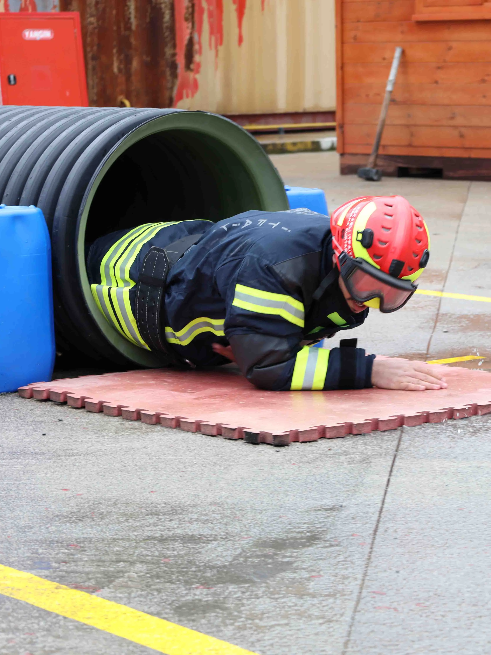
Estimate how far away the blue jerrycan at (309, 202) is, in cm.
1430.5
